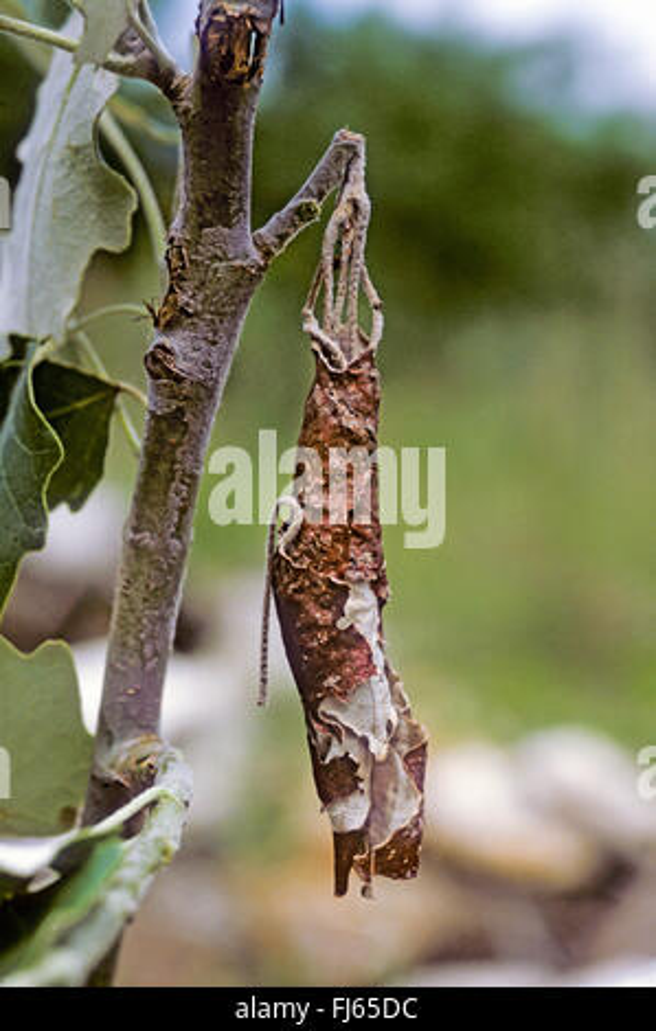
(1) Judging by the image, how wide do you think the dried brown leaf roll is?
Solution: ~1.0 centimetres.
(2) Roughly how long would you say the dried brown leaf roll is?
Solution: ~6.2 centimetres.
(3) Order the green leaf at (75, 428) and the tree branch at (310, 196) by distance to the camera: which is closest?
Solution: The tree branch.
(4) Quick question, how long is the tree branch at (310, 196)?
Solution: ~1.3 centimetres.
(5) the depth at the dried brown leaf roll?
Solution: ~14.7 centimetres.
